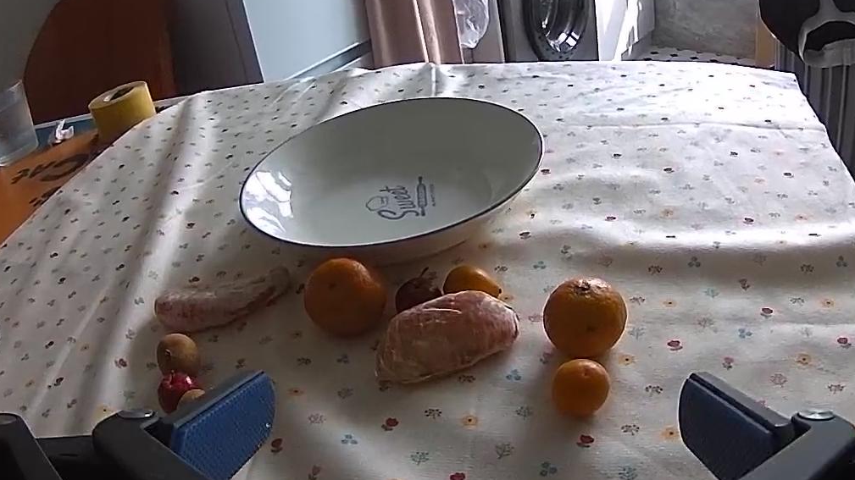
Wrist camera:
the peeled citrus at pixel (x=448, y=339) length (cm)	7.1
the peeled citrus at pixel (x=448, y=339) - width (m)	0.038
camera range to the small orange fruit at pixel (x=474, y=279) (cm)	33.0
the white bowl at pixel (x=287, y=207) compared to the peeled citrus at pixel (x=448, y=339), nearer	peeled citrus
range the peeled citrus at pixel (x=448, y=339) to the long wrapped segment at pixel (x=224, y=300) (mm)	138
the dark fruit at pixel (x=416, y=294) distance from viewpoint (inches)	12.9
